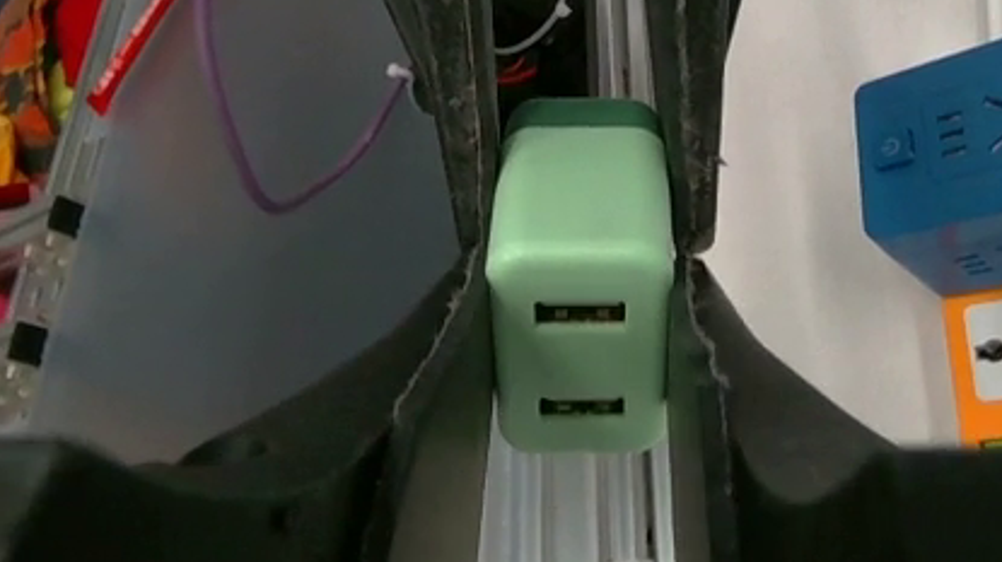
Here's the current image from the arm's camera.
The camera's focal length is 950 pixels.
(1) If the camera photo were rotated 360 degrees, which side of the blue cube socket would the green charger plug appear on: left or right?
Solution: Left.
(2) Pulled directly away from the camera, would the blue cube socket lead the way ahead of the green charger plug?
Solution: Yes.
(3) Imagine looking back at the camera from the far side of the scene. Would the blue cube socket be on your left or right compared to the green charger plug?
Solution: Left.
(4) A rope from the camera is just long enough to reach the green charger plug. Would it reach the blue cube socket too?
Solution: No.
